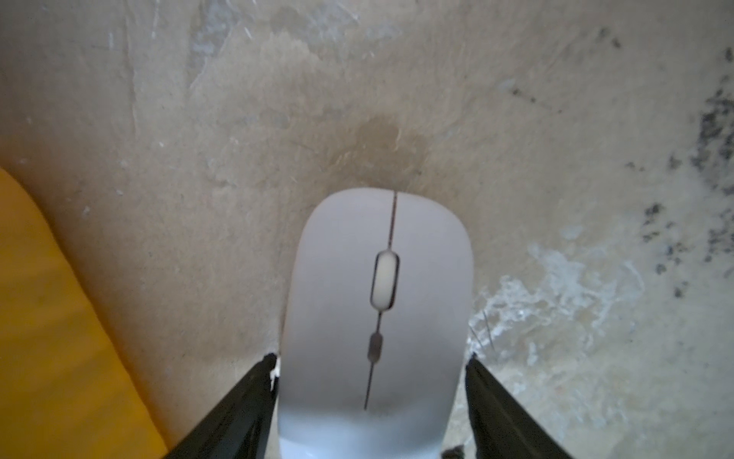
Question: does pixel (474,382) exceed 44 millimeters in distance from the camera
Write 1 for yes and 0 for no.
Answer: 1

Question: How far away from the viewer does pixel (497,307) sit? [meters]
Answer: 0.098 meters

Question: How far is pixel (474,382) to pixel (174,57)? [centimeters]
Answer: 14.3 centimeters

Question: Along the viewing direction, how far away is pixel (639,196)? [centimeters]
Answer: 8.9 centimeters

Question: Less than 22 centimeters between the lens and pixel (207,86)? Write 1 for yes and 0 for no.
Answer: 1

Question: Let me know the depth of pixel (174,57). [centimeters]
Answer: 8.6 centimeters

